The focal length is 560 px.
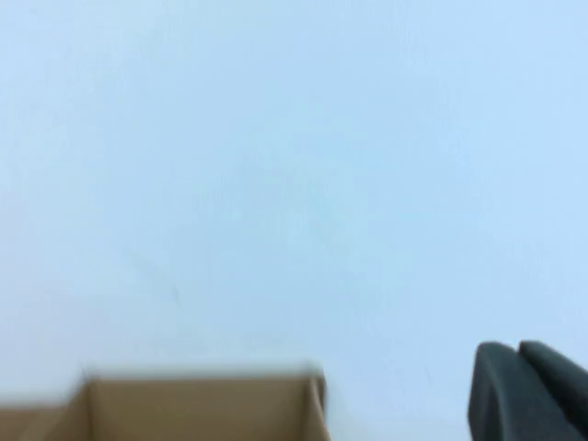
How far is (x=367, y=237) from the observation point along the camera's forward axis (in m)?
0.64

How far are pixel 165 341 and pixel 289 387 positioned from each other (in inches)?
6.16

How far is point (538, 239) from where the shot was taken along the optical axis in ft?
2.14

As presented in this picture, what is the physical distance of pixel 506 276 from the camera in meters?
0.66

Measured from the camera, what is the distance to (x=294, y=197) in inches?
24.67

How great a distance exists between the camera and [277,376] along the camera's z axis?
2.170ft

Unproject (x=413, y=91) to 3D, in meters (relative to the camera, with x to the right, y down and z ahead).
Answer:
(0.130, -0.153, 0.602)

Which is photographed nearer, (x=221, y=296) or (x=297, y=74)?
(x=297, y=74)

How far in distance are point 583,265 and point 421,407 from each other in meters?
0.26

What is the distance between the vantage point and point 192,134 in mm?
603

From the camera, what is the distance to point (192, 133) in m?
0.60

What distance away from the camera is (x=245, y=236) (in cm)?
63.5

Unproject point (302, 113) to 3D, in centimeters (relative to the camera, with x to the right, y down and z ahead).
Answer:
(1.1, -13.0, 60.3)

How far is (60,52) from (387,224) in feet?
1.29

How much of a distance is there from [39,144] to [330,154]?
310 mm

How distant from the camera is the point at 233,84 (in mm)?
593

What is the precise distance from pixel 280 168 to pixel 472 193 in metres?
0.22

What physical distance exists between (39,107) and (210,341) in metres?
0.32

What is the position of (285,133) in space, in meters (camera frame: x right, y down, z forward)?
(-0.008, -0.109, 0.608)

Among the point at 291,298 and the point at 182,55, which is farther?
the point at 291,298

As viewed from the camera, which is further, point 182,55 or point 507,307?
point 507,307
